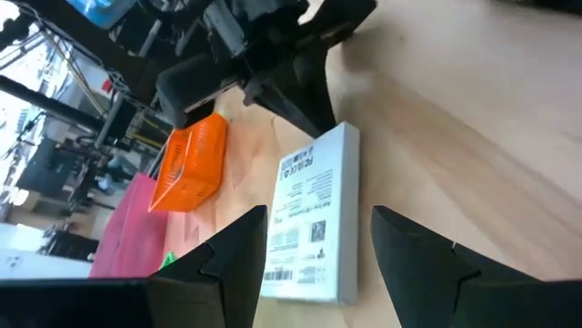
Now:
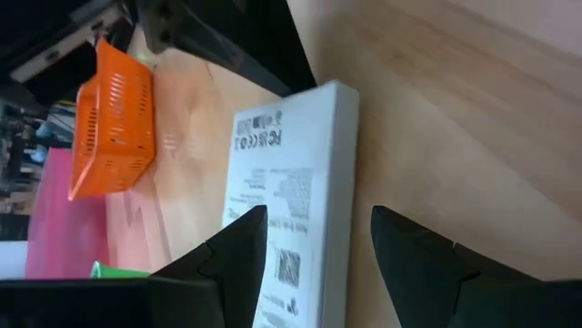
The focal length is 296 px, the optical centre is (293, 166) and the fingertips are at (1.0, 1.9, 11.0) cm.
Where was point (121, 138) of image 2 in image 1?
[198, 169]
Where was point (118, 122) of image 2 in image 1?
[199, 157]
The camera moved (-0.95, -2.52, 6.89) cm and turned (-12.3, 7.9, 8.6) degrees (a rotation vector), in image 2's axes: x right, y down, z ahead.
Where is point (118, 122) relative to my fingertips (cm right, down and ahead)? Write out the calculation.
Same point in image 1: (199, 157)
Lens distortion: small, but there's too little parallax to triangulate reliably
Depth ≈ 29.0 cm
Right of the camera ≈ -17.4 cm
Down from the camera ≈ -4.4 cm
From the fingertips = (right, down, depth) - fingertips = (-17.4, -4.4, 29.0) - (1.0, 1.9, 11.0) = (-18.4, -6.3, 18.0) cm
Between the fingers? no
